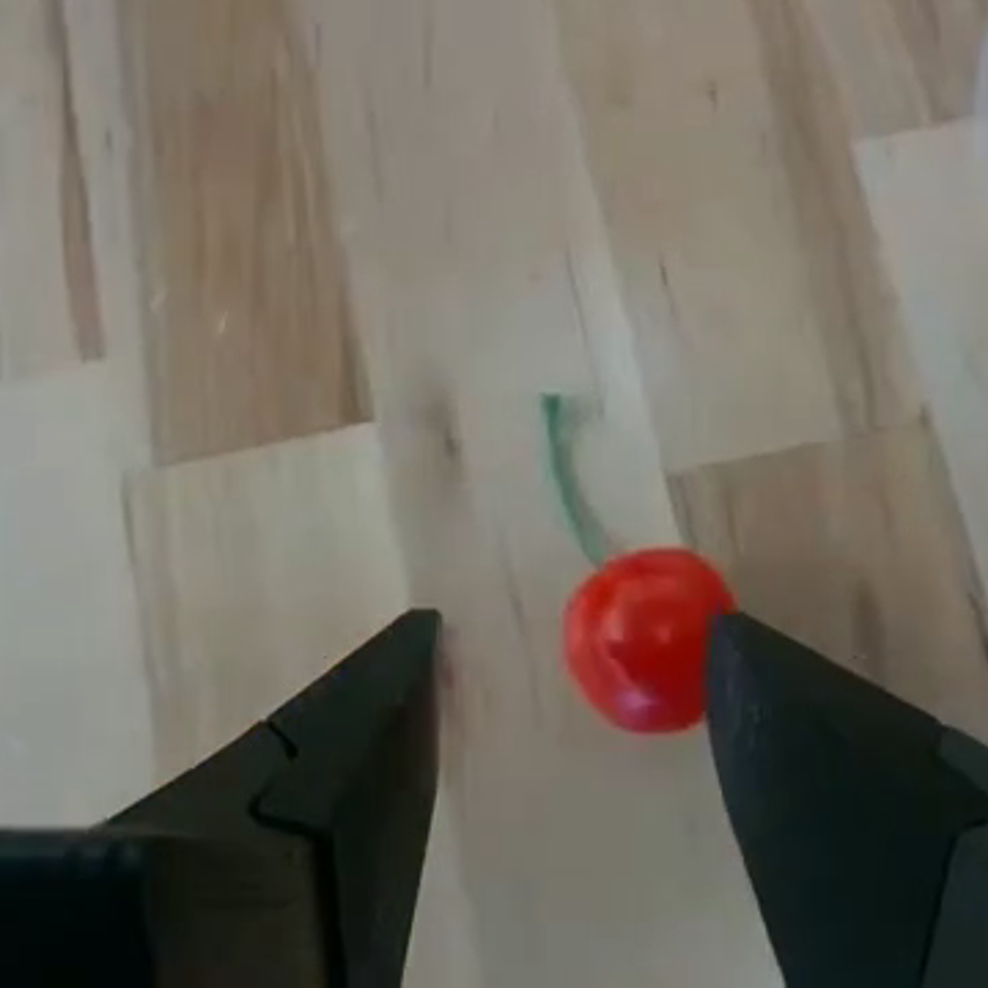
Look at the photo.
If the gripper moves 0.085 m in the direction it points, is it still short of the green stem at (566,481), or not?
no
